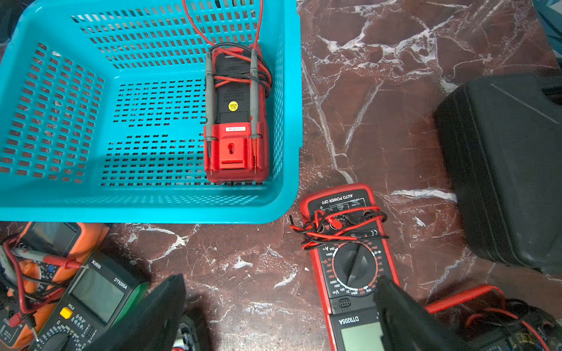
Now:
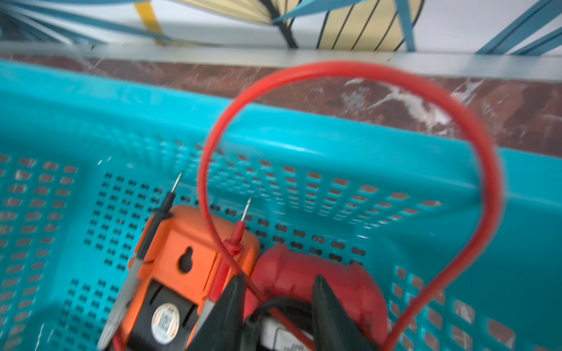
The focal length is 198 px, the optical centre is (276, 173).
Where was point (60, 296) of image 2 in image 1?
[103, 153]
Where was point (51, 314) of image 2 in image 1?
[99, 162]
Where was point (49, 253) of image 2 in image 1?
[94, 125]
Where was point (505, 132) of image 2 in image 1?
[315, 18]
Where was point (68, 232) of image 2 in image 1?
[103, 117]
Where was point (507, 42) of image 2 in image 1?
out of view
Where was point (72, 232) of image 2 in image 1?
[105, 117]
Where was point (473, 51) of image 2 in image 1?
out of view
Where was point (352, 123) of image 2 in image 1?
out of view
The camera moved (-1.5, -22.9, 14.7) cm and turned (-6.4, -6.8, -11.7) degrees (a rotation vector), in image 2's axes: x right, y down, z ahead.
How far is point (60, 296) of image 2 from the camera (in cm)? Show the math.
Same point in image 1: (103, 153)
Lens distortion: small, but non-square pixels can throw off triangulation
Depth ≈ 18.9 cm
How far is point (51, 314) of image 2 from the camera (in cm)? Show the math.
Same point in image 1: (99, 162)
Lens distortion: small, but non-square pixels can throw off triangulation
Depth ≈ 18.6 cm
